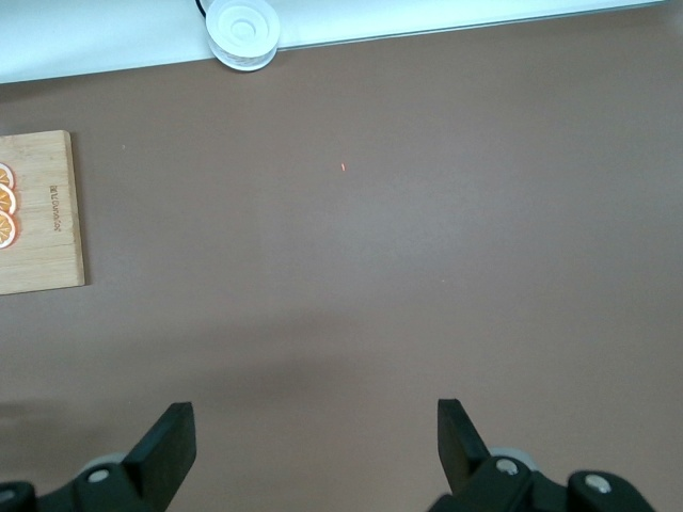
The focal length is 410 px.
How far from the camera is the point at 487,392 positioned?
0.624m

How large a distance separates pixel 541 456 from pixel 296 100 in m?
0.661

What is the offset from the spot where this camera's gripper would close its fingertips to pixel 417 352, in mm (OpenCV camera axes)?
(123, 84, 464)

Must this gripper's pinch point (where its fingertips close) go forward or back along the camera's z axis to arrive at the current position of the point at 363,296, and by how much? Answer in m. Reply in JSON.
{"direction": "forward", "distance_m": 0.467}

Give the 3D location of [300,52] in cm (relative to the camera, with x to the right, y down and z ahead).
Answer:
(-6.8, -32.1, 64.3)

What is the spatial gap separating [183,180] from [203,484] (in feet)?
1.530

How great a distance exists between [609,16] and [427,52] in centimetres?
29.1

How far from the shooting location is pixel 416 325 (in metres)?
0.629

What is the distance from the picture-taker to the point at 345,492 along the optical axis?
619 mm

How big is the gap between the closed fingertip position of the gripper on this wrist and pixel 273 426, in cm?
51.0

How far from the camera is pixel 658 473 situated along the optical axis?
61.9 centimetres

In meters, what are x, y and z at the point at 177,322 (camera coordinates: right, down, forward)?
(-0.255, 0.100, 0.631)

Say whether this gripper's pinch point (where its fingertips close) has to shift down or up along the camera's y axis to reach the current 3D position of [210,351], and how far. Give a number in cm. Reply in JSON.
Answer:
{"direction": "down", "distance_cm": 8.4}

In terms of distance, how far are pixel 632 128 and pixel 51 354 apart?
964 mm

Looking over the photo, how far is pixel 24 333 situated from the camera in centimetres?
63.1

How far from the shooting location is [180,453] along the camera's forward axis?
137mm

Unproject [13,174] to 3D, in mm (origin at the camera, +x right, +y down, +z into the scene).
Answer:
(-501, -126, 620)

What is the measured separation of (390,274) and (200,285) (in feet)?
0.956

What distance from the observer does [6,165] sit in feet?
2.036

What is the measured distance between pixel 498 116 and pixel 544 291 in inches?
10.99

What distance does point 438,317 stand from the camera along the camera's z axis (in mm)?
629

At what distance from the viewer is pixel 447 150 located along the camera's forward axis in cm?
63.7
